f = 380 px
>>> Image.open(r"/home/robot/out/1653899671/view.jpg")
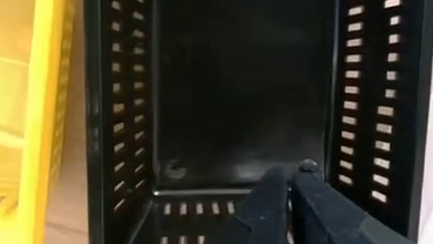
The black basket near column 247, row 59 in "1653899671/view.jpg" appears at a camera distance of 175mm.
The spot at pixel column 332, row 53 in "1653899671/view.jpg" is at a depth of 178mm.
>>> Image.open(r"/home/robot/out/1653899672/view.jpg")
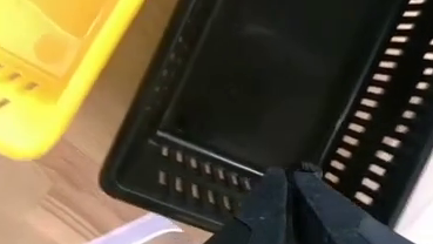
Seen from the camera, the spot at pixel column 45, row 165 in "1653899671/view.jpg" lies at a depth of 121mm.
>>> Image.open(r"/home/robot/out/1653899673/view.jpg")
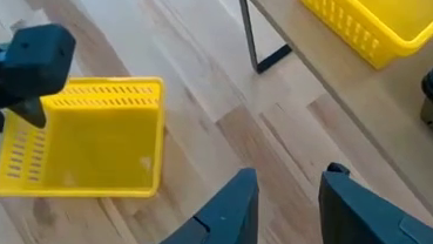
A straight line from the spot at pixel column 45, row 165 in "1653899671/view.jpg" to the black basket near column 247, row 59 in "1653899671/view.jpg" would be 95mm long.
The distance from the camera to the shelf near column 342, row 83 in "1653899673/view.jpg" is 259mm.
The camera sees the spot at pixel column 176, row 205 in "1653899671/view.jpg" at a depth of 172mm.
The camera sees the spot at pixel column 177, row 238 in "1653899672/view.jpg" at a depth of 363mm.
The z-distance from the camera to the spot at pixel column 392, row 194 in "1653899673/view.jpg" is 377mm.
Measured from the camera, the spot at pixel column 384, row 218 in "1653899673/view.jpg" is 71mm away.
